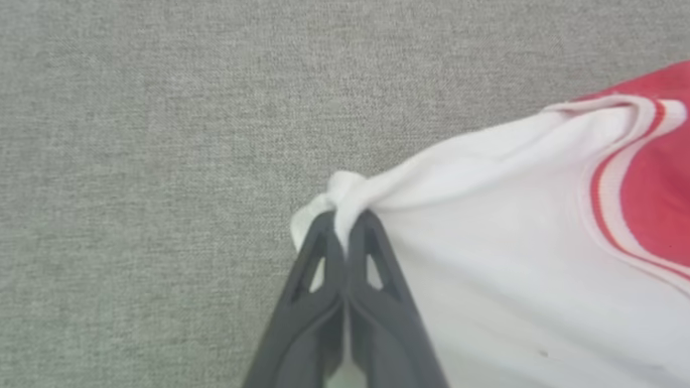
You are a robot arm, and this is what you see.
Query: What's the z-distance of point (104, 184) from the camera? (Unit: m)
Result: 0.168 m
Query: Which has the larger distance to the camera, point (102, 272) or point (91, 13)?
Result: point (91, 13)
Query: Find the depth of point (600, 56). (Unit: m)
Result: 0.193 m
Query: What's the z-distance of point (553, 30) from the camera? (Unit: m)
Result: 0.197 m
Query: Can you tell how far point (319, 57) is from the camera? (Unit: m)
Result: 0.189 m
Query: What depth does the camera see point (283, 35) at? (Unit: m)
Result: 0.192 m
